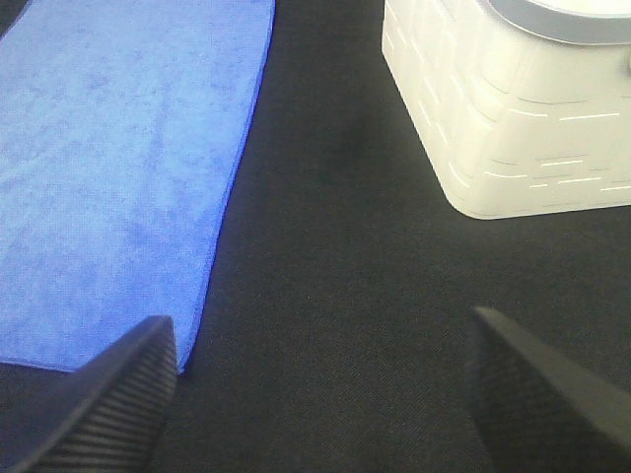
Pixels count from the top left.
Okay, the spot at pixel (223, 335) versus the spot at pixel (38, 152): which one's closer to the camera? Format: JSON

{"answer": "spot at pixel (223, 335)"}

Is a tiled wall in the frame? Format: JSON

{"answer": false}

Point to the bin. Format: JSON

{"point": [513, 99]}

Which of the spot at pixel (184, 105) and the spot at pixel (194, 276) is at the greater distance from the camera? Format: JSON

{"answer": "spot at pixel (184, 105)"}

